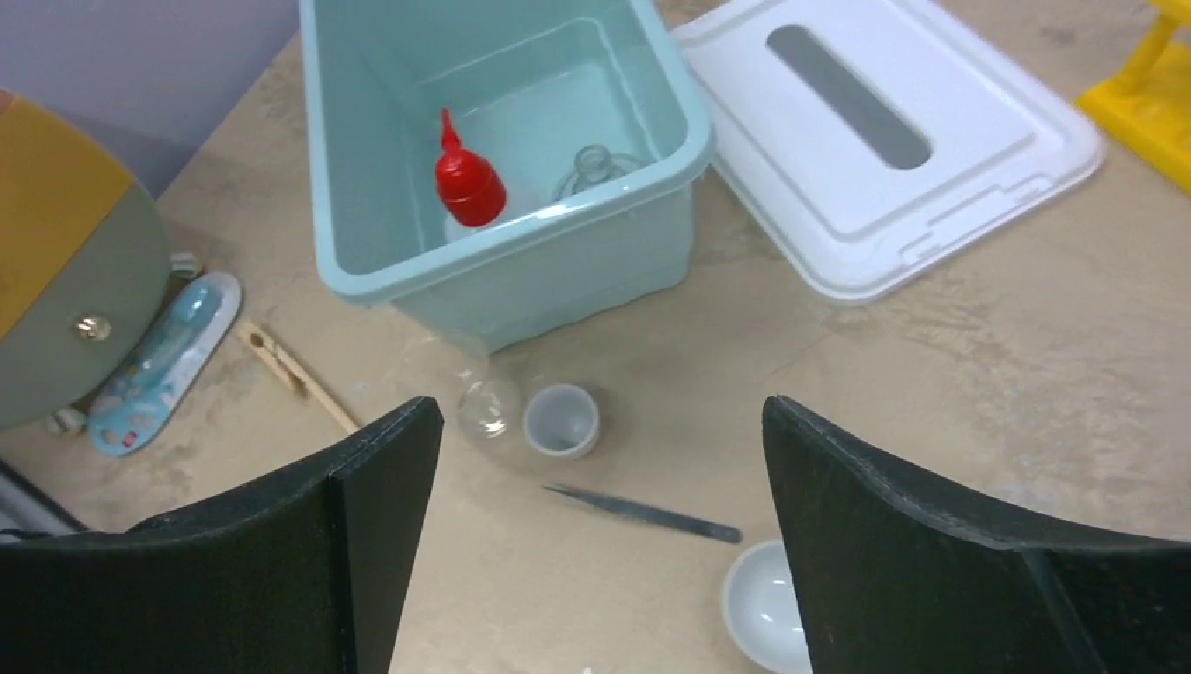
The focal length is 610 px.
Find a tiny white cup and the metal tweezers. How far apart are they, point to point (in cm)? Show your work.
Tiny white cup: pixel (559, 421), depth ≈ 38.4 cm
Metal tweezers: pixel (610, 504), depth ≈ 37.5 cm
Gap across the image ≈ 5.9 cm
Depth gap = 38.4 − 37.5 = 0.9 cm
Straight-line distance = √(gap across the image² + depth gap²) = √(5.9² + 0.9²) = 6.0 cm
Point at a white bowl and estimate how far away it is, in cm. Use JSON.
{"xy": [763, 618], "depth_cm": 32.1}
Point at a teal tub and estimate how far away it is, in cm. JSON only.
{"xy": [556, 76], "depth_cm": 53.0}
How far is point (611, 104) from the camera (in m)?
0.502
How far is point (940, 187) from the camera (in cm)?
39.9
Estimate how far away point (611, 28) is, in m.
0.449
